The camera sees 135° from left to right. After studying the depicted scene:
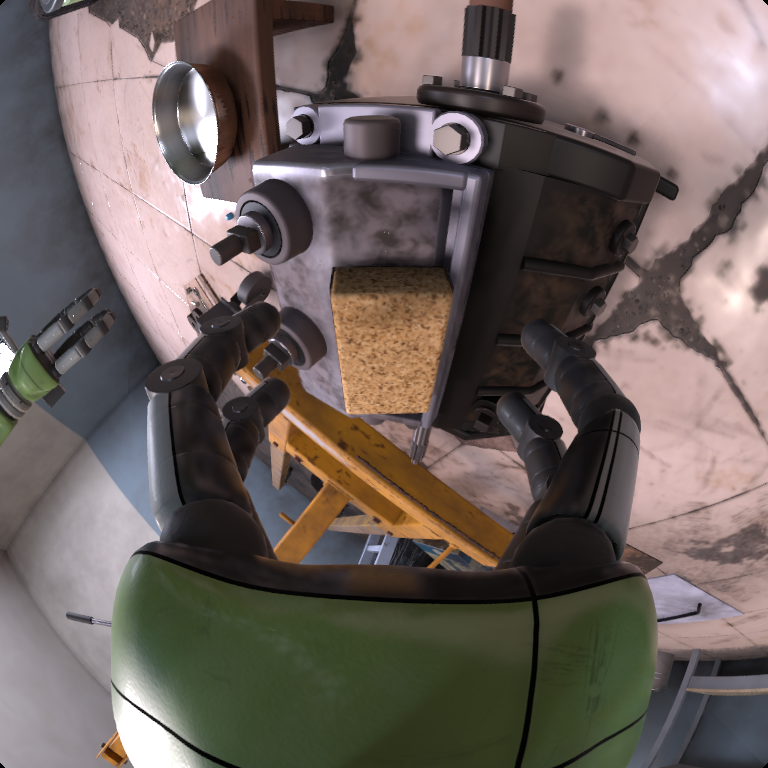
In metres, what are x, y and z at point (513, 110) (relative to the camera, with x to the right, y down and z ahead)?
(0.067, -0.141, 0.116)

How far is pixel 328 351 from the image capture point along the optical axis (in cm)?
23.8

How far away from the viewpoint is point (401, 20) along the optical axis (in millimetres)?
169

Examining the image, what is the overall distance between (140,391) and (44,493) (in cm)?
150.5

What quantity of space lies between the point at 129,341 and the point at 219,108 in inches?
110.61

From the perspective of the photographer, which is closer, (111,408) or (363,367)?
(363,367)

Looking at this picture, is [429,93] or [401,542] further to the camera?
[401,542]

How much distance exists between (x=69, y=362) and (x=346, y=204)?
363mm

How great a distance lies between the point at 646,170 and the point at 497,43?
0.11 meters

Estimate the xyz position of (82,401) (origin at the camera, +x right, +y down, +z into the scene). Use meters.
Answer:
(-2.548, 0.148, 1.911)

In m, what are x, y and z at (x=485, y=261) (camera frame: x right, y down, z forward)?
(0.059, -0.071, 0.173)

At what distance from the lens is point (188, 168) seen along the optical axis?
0.908 ft

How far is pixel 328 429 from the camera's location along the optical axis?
1.735ft

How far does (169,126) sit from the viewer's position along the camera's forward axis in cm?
24.1

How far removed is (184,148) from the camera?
27.0 centimetres

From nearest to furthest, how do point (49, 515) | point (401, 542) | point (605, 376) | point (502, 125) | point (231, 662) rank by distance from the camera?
point (231, 662), point (605, 376), point (502, 125), point (401, 542), point (49, 515)

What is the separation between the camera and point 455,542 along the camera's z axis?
54.2cm

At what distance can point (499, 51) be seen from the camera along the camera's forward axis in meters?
0.10

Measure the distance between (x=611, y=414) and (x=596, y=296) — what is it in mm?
161

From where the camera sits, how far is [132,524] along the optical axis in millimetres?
1947

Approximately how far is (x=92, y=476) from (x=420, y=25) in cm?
340.3

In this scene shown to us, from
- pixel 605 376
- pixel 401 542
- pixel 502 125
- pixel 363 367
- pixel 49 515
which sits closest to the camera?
pixel 605 376

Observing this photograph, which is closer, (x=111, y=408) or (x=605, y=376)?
(x=605, y=376)
